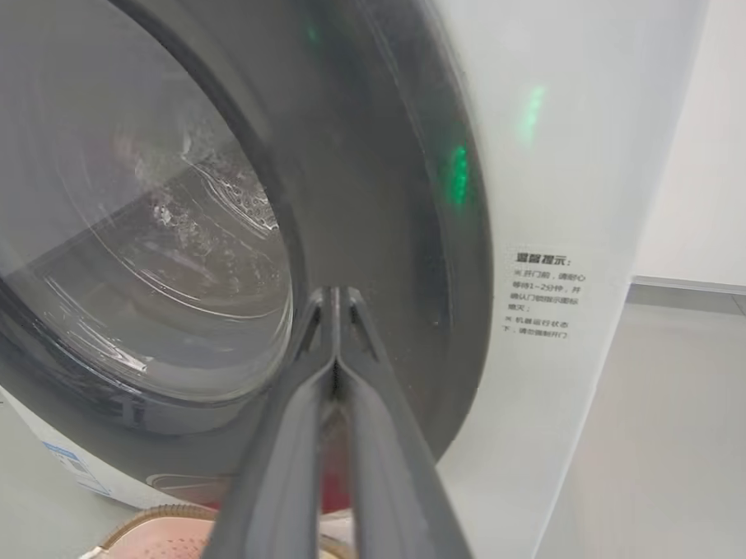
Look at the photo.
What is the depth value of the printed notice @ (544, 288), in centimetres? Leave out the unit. 16.3
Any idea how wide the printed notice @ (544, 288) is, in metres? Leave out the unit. 0.030
